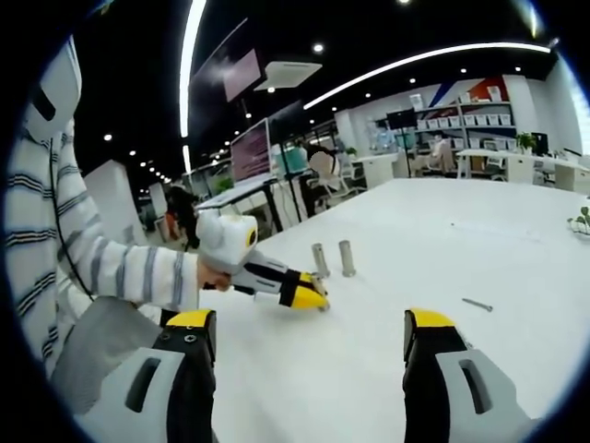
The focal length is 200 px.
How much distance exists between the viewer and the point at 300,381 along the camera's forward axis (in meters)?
0.165

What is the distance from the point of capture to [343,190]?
100.00 inches

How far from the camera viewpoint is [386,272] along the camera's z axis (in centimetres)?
31.5

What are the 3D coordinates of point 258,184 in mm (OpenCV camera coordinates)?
(-171, -153, 695)

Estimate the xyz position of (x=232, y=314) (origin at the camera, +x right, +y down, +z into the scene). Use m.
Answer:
(-0.129, 0.158, 0.306)

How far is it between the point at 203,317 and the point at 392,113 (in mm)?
4289

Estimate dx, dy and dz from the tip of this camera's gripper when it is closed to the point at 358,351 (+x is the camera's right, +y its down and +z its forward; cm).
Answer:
(5.8, 8.5, 6.3)

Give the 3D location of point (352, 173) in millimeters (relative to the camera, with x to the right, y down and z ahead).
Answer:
(953, -1052, 3743)

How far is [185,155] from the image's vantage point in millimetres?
4351

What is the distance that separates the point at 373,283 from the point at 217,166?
5.398 metres

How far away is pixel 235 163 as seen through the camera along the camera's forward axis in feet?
2.997

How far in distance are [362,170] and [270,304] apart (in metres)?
3.767

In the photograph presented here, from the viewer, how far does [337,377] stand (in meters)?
0.160

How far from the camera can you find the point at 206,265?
240mm

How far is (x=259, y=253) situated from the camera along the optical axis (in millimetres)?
301

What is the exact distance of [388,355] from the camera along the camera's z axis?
16.7 cm

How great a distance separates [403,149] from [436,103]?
6.793 feet

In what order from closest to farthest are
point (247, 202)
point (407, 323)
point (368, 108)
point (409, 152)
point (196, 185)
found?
point (407, 323) < point (247, 202) < point (409, 152) < point (196, 185) < point (368, 108)

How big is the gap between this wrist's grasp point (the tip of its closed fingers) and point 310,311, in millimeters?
168

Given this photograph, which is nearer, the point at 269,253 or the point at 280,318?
the point at 280,318

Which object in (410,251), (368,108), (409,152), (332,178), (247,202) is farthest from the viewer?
(368,108)

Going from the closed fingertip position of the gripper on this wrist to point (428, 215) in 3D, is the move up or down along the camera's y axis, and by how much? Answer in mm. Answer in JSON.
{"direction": "up", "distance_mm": 91}

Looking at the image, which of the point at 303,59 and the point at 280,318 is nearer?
the point at 280,318

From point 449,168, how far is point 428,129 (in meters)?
1.561

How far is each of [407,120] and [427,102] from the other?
1989 millimetres

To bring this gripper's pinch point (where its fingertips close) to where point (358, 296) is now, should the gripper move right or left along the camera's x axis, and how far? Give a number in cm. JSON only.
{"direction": "right", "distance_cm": 7.8}

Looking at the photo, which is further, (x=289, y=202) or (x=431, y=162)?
(x=431, y=162)
